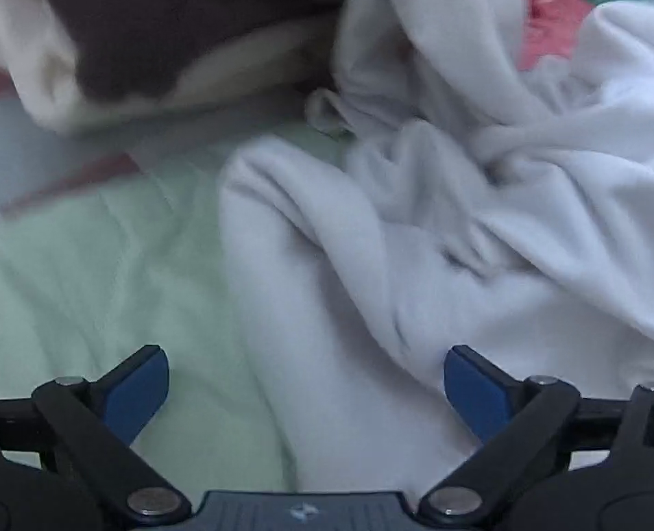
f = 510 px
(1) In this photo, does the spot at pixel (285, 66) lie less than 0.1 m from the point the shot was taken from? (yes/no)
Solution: No
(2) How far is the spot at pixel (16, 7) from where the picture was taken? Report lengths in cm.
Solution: Approximately 16 cm
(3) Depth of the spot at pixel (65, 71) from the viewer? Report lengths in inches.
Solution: Approximately 6 in
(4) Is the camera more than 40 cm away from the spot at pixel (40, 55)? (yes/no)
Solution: No
